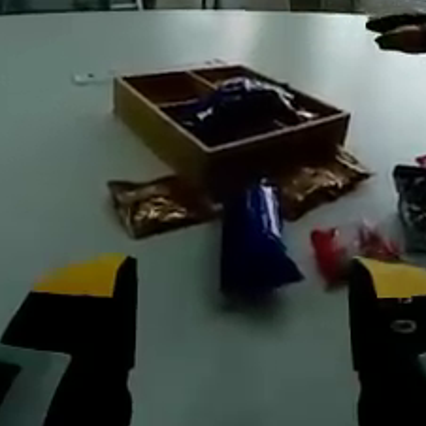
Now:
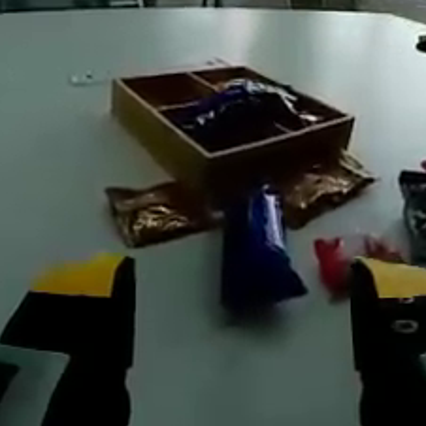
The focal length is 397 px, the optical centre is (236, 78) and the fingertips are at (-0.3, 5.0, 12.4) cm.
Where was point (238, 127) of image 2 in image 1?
[236, 123]
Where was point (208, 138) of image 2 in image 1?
[207, 133]
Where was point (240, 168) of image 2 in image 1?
[238, 162]
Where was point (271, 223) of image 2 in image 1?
[268, 214]
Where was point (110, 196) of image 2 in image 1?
[112, 189]
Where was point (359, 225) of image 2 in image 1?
[353, 216]
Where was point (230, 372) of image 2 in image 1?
[231, 359]
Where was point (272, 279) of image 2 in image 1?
[269, 267]
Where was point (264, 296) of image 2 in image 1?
[263, 283]
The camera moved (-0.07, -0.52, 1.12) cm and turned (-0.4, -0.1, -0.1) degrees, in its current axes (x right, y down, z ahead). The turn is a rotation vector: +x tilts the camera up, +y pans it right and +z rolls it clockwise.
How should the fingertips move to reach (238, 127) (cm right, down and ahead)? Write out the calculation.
In image 1: (236, 123)
Lens distortion: small
Without the rotation = (236, 123) rotated by (0.4, 0.1, 0.1) degrees = (237, 120)
Shift in y = 120 − 127 = -7 px, too small to triangulate
Depth by eye ≈ 38.3 cm
Right of the camera = (x − centre x) × depth / focal length = (238 − 236) × 38.3 / 397 = 0.2 cm
Down from the camera = (y − centre y) × depth / focal length = (127 − 78) × 38.3 / 397 = 4.7 cm
Offset = (right, down, depth) − fingertips = (0.2, 4.7, 38.3) − (-0.3, 5.0, 12.4) = (0.5, -0.3, 25.9) cm
Would the fingertips close on that exact spot? no
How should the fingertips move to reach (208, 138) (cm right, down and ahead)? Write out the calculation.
In image 1: (207, 133)
Lens distortion: small
Without the rotation = (207, 133) rotated by (0.4, 0.1, 0.1) degrees = (208, 130)
Shift in y = 130 − 138 = -8 px, too small to triangulate
Depth by eye ≈ 36.9 cm
Right of the camera = (x − centre x) × depth / focal length = (208 − 236) × 36.9 / 397 = -2.6 cm
Down from the camera = (y − centre y) × depth / focal length = (138 − 78) × 36.9 / 397 = 5.6 cm
Offset = (right, down, depth) − fingertips = (-2.6, 5.6, 36.9) − (-0.3, 5.0, 12.4) = (-2.3, 0.6, 24.5) cm
Would the fingertips close on that exact spot? no
